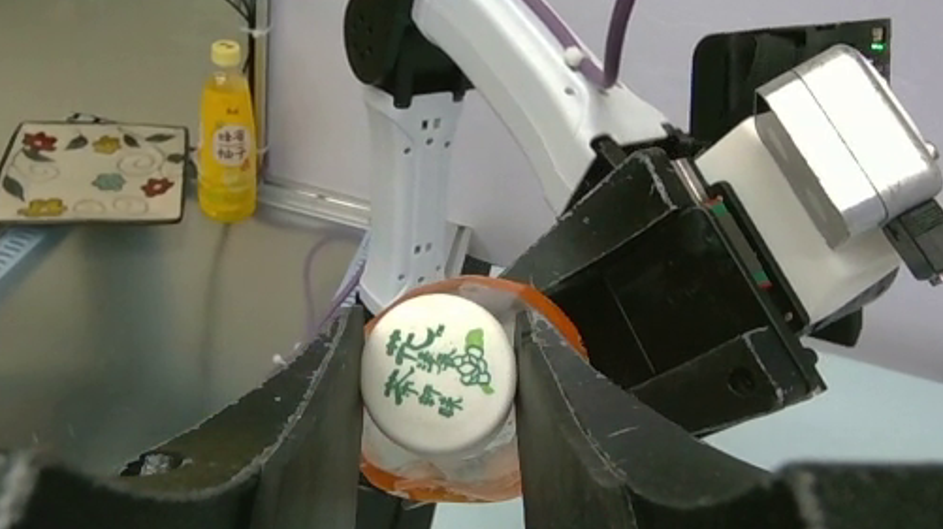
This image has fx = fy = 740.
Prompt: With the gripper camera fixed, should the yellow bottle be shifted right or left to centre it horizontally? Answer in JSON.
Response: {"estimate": "right"}

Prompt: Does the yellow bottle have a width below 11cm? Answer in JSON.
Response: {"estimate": true}

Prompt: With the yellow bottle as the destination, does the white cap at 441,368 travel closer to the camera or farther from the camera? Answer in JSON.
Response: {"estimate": "farther"}

